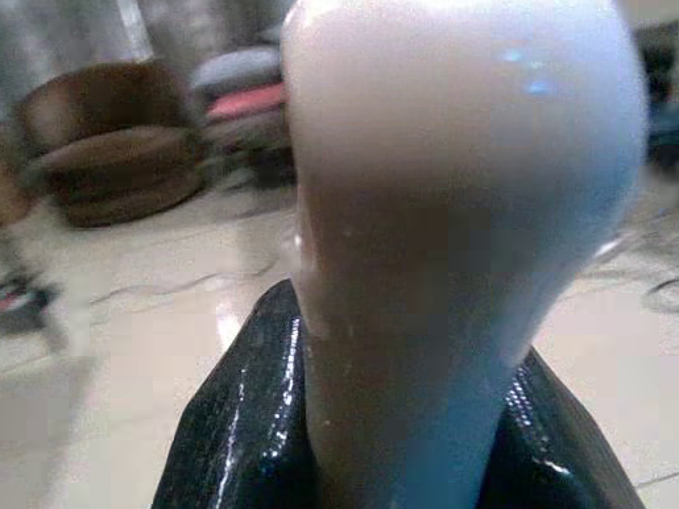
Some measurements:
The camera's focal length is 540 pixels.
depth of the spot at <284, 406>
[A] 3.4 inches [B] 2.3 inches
B
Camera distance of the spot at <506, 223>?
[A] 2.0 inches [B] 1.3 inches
A
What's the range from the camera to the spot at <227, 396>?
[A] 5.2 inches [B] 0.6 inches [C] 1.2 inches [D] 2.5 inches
D
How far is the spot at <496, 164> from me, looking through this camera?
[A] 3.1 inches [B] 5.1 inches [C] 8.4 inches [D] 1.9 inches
D
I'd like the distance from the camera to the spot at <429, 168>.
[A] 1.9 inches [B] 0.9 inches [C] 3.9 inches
A
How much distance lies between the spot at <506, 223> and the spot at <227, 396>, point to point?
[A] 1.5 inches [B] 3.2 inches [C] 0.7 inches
A
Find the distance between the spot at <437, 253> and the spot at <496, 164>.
0.4 inches
